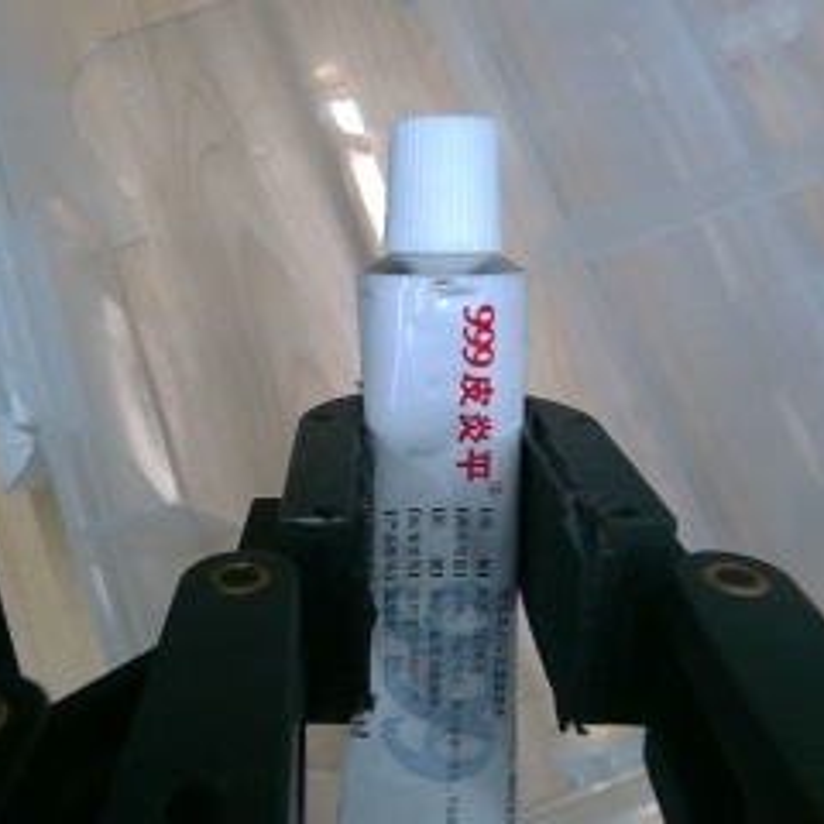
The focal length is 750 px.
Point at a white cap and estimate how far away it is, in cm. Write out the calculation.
Position in the image: (441, 166)
Edge pixels: (442, 118), (442, 252)
Span in pixels = 252 - 118 = 134 px
Real span ≈ 1.7 cm
Depth = focal length × real span / span in pixels = 750 × 1.7 / 134 = 9.5 cm
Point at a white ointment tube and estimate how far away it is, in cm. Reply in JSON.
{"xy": [441, 430], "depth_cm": 9.0}
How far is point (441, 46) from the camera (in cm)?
31.0
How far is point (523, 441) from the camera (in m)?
0.095
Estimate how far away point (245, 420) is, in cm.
27.9
